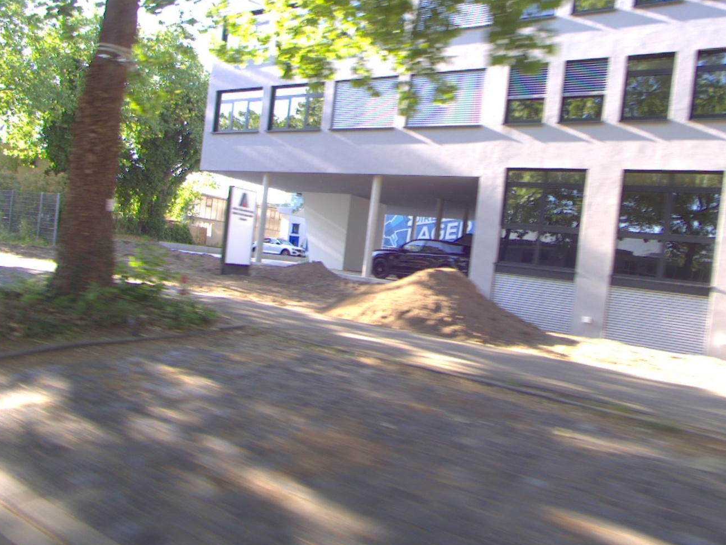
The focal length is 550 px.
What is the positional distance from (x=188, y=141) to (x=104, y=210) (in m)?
52.7

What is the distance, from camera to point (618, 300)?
15809 millimetres

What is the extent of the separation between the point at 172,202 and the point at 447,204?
42.0 metres

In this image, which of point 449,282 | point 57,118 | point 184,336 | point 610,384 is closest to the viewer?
point 610,384

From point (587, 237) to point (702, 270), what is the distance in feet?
10.4

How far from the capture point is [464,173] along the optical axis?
18640mm

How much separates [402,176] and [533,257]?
5601 mm

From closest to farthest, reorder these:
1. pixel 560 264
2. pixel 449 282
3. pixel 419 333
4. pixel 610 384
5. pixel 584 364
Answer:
pixel 610 384, pixel 584 364, pixel 419 333, pixel 449 282, pixel 560 264

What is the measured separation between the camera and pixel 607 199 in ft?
52.7

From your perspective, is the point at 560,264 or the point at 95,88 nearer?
the point at 95,88

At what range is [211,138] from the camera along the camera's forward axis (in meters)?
25.7

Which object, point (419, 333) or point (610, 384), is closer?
point (610, 384)

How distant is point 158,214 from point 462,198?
4121cm

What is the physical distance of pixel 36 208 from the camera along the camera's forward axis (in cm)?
2470

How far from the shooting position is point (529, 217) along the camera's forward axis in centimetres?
2203

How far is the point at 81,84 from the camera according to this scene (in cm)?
701

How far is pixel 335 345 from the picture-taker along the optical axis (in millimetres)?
7523

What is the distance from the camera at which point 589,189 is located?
16.3 metres

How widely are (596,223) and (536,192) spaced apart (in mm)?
5505

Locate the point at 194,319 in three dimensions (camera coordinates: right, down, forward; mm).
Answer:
(-2363, 635, 7864)

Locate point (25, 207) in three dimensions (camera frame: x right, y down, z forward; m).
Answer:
(-15.02, -2.80, 25.41)

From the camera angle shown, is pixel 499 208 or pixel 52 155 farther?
pixel 52 155

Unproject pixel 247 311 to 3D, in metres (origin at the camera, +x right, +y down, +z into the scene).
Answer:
(-2.03, 0.67, 9.85)
